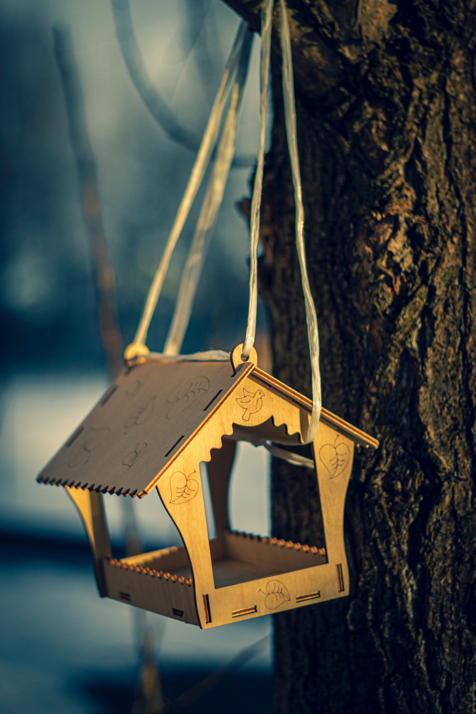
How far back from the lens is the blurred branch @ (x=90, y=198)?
roughly 48.5 in
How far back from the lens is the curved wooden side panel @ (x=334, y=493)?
roughly 28.9 in
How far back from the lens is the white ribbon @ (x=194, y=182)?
roughly 32.7 in
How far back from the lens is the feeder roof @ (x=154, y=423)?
roughly 28.4 in
